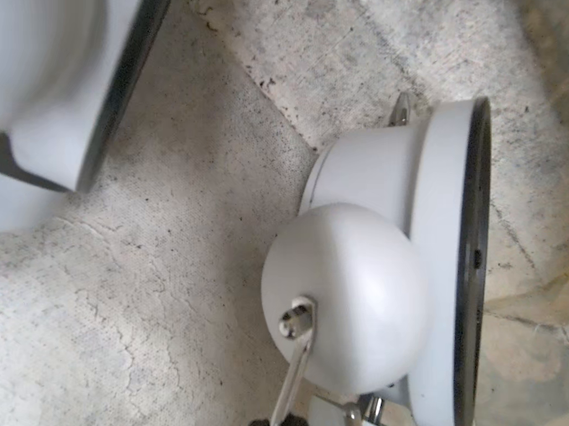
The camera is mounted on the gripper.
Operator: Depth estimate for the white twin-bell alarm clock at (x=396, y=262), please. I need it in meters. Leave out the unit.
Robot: 0.123
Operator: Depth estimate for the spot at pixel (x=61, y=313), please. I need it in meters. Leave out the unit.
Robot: 0.128
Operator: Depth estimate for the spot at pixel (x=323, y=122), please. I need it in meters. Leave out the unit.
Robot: 0.226
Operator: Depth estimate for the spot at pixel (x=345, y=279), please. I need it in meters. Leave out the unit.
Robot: 0.120
